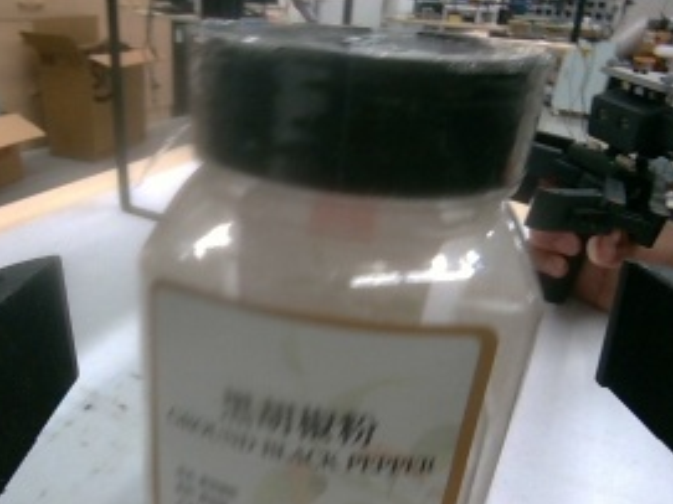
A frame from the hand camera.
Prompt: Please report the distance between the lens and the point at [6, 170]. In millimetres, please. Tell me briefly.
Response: The estimated depth of the point at [6, 170] from the camera is 2168 millimetres.

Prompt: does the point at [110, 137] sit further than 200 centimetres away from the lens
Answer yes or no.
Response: yes

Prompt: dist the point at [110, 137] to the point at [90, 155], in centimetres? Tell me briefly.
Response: Taking depth into account, the point at [110, 137] and the point at [90, 155] are 14.3 centimetres apart.

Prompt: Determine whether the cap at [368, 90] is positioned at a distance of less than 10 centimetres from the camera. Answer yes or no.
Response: yes

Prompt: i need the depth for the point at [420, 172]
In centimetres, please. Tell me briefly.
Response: Seen from the camera, the point at [420, 172] lies at a depth of 7.9 centimetres.

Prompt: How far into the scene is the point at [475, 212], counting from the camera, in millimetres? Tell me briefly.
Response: The point at [475, 212] lies at roughly 89 millimetres from the camera.

